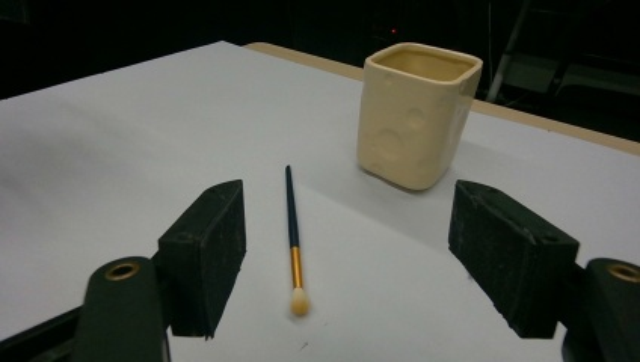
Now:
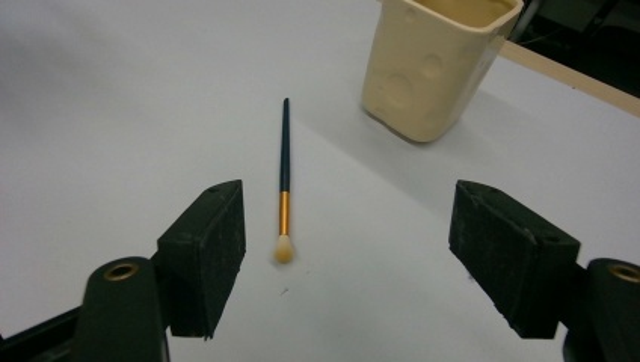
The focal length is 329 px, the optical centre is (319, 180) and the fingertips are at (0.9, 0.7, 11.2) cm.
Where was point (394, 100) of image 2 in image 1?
[387, 153]
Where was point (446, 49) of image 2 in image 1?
[424, 102]
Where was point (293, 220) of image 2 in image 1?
[306, 274]
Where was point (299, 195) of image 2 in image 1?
[309, 250]
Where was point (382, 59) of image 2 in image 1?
[371, 119]
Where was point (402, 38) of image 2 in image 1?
[385, 98]
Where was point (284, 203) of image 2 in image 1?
[295, 258]
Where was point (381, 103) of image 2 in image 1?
[375, 159]
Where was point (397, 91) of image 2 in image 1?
[388, 145]
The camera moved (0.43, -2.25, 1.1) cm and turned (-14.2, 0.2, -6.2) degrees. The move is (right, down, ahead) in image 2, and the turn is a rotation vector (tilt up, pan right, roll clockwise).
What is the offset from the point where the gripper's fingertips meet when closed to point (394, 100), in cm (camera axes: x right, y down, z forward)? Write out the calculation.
Match in image 1: (387, 153)
Lens distortion: small
Without the rotation = (387, 153) rotated by (14.2, -0.2, 6.2) degrees = (396, 76)
Shift in y = 76 − 100 = -24 px
Pixels from centre = 76 − 180 = -104 px
Depth = (focal length × move down − pixels from centre × move ahead) / shift = (329 × (-2.25) − (-104) × 1.1) / (-24) = (-740.25 − (-114.4)) / (-24) = -625.85 / (-24) = 26.1 cm
Right of the camera = (x − centre x) × depth / focal length = (394 − 319) × 26.1 / 329 = 5.9 cm
Down from the camera = (y − centre y) × depth / focal length = (100 − 180) × 26.1 / 329 = -6.3 cm
Offset = (right, down, depth) − fingertips = (5.9, -6.3, 26.1) − (0.9, 0.7, 11.2) = (5.0, -7.0, 14.9) cm
Would the fingertips close on that exact spot? no
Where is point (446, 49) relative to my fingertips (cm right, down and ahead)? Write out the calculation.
Match in image 1: (424, 102)
Lens distortion: small
Without the rotation = (424, 102) rotated by (14.2, -0.2, 6.2) degrees = (446, 22)
Shift in y = 22 − 49 = -27 px
Pixels from centre = 22 − 180 = -158 px
Depth = (focal length × move down − pixels from centre × move ahead) / shift = (329 × (-2.25) − (-158) × 1.1) / (-27) = (-740.25 − (-173.8)) / (-27) = -566.45 / (-27) = 21.0 cm
Right of the camera ≈ 8.2 cm
Down from the camera ≈ -8.5 cm
Offset = (right, down, depth) − fingertips = (8.2, -8.5, 21.0) − (0.9, 0.7, 11.2) = (7.3, -9.2, 9.8) cm
Would the fingertips close on that exact spot? no
